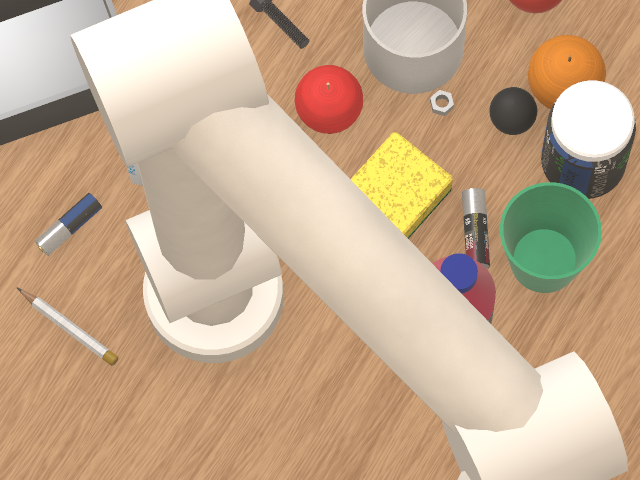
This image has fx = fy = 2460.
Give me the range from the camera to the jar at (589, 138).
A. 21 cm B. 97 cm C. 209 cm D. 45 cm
C
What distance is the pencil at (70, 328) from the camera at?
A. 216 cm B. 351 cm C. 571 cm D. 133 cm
A
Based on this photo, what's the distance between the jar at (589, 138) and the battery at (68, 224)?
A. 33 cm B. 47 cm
B
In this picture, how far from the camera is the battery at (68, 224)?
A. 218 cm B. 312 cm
A
